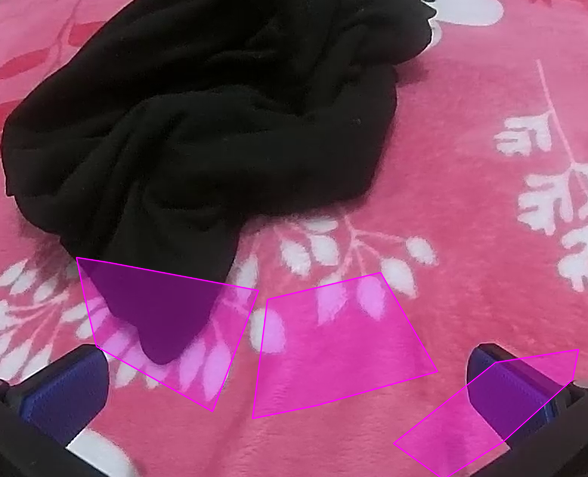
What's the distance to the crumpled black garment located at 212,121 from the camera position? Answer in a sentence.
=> The camera is separated from the crumpled black garment located at 212,121 by 23.4 centimeters.
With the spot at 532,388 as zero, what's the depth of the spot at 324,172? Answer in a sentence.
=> The spot at 324,172 sits deeper in the scene than the spot at 532,388, by 13.8 centimeters.
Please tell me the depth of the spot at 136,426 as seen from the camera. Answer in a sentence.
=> Seen from the camera, the spot at 136,426 lies at a depth of 18.7 centimeters.
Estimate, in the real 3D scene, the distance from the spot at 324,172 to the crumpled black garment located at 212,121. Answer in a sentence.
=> The distance of the spot at 324,172 from the crumpled black garment located at 212,121 is about 5.2 centimeters.
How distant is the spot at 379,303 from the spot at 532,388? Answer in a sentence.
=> Measured point to point, the spot at 532,388 and the spot at 379,303 are 11.5 centimeters apart.
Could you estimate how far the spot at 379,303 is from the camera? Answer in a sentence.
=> Seen from the camera, the spot at 379,303 lies at a depth of 21.7 centimeters.
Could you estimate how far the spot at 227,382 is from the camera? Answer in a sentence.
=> From the viewpoint of this photo, the spot at 227,382 is 19.8 centimeters away.
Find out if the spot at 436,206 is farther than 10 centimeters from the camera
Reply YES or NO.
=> YES
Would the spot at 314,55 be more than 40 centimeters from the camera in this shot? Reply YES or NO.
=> NO
